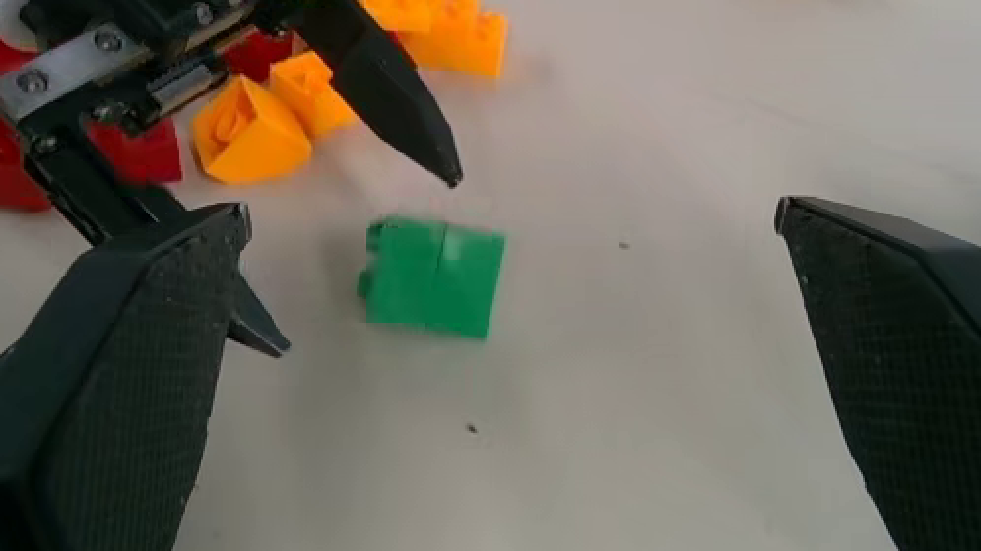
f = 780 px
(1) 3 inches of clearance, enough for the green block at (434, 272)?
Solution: yes
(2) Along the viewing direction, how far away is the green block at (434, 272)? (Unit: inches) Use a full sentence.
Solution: In this image, the depth of the green block at (434, 272) is roughly 8.9 inches.
